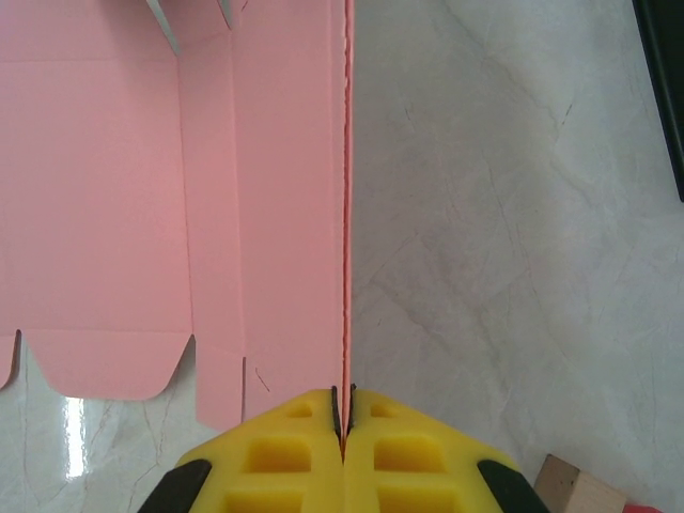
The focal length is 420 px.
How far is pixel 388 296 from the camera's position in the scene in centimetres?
25.8

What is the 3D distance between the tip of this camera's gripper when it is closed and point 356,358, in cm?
16.0

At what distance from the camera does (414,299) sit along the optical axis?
0.850 ft

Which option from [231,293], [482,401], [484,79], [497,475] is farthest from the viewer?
[484,79]

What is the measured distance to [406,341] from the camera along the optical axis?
0.255 m

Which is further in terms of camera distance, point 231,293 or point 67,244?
point 67,244

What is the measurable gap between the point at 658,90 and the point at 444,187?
0.576ft

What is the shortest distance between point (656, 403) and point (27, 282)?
0.381m

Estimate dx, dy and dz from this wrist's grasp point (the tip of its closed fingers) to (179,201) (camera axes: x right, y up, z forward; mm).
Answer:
(-82, 64, 122)

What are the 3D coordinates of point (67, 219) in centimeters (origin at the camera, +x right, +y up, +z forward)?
(-14.2, 2.0, 22.0)

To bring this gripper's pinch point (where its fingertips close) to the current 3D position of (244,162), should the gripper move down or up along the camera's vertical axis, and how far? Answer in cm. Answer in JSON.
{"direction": "up", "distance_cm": 7.6}

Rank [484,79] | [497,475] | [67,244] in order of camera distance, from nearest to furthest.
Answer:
[497,475], [67,244], [484,79]

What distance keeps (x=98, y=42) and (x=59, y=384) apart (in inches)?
7.23

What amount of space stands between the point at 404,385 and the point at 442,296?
2.32 inches

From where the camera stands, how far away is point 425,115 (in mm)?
278

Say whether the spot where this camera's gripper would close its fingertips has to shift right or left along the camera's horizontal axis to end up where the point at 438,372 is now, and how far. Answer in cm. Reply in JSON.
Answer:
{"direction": "right", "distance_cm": 6.0}

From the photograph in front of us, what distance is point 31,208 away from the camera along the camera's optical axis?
0.221 m

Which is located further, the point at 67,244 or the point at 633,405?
the point at 633,405

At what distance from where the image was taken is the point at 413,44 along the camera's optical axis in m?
0.285

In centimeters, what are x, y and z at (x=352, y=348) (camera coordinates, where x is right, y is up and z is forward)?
(0.9, -5.5, 25.6)

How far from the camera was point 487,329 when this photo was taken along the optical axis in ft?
0.855

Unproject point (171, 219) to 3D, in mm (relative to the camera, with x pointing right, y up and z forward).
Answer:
(-85, 20, 216)

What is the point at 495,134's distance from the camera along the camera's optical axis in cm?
28.1

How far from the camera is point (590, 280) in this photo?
0.892 feet

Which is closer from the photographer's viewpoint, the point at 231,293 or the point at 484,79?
the point at 231,293

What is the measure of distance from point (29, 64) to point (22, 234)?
0.088 metres

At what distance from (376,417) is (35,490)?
24.4 cm
